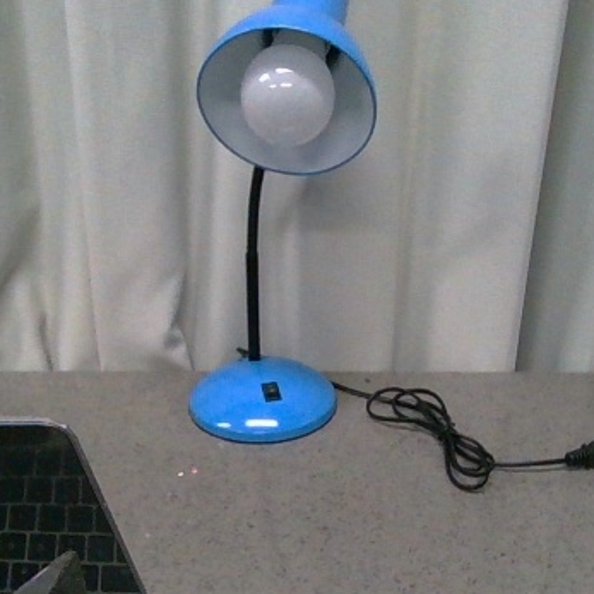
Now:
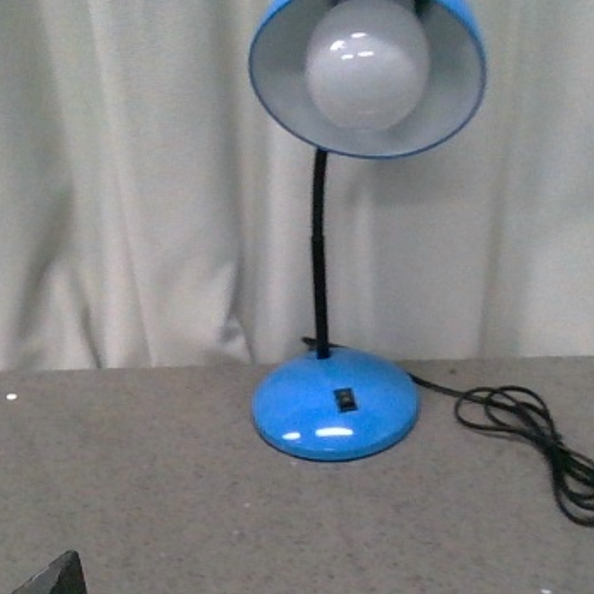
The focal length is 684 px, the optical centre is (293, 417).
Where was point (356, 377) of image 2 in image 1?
[282, 375]
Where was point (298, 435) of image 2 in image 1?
[230, 424]
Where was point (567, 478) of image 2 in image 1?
[457, 456]
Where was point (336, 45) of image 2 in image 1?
[264, 77]
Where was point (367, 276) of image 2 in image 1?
[294, 293]
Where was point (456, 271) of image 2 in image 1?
[370, 292]
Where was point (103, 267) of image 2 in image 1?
[62, 278]
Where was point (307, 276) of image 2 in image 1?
[243, 291]
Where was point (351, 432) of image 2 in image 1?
[276, 422]
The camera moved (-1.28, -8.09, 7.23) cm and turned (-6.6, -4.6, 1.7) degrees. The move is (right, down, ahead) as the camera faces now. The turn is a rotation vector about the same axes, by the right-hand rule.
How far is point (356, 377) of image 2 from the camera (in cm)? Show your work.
In image 1: (282, 375)
Lens distortion: small
Corrected for the turn = (282, 375) rotated by (6.6, 4.6, -1.7) degrees = (335, 294)
Shift in y = 294 - 377 = -83 px
Pixels from centre = 294 - 417 = -123 px
Depth = (focal length * move down - pixels from centre * move ahead) / shift = (684 * (-8.09) - (-123) * 7.23) / (-83) = (-5533.56 - (-889.29)) / (-83) = -4644.27 / (-83) = 56.0 cm
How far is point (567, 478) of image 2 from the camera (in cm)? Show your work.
In image 1: (457, 456)
Lens distortion: small
Corrected for the turn = (457, 456) rotated by (6.6, 4.6, -1.7) degrees = (516, 371)
Shift in y = 371 - 478 = -107 px
Pixels from centre = 371 - 417 = -46 px
Depth = (focal length * move down - pixels from centre * move ahead) / shift = (684 * (-8.09) - (-46) * 7.23) / (-107) = (-5533.56 - (-332.58)) / (-107) = -5200.98 / (-107) = 48.6 cm
